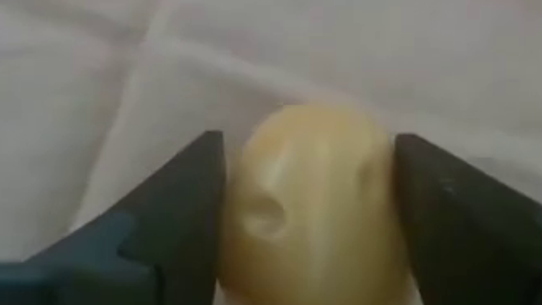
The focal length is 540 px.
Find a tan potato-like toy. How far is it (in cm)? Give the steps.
Location: (310, 220)
Opposite edges: (221, 241), (403, 241)
Span in the image = 403 - 221 = 182 px
Physical span ≈ 3.2 cm
Distance from the camera = focal length · physical span / span in the image = 540 · 3.2 / 182 = 9.5 cm
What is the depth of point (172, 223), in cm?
7.0
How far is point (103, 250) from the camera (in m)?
0.06
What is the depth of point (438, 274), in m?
0.09
